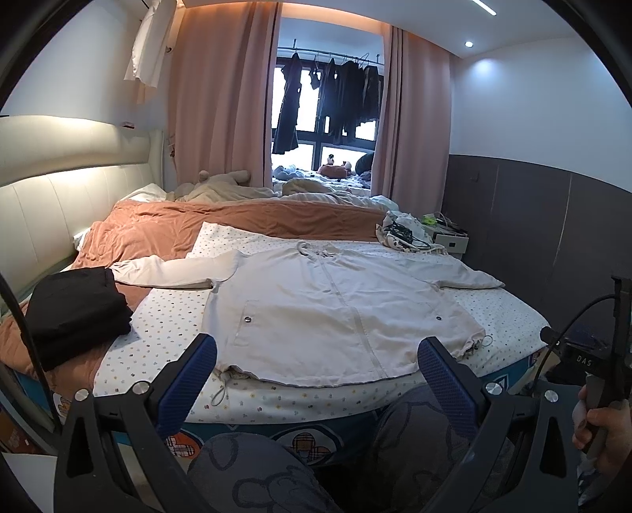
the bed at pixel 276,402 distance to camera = 12.6 inches.
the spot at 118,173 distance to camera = 38.9 inches.
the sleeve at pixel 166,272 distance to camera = 25.1 inches.
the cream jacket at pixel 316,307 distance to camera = 21.2 inches.
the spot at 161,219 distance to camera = 35.5 inches.
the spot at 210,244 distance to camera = 36.3 inches.
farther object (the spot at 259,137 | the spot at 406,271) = The spot at 259,137.
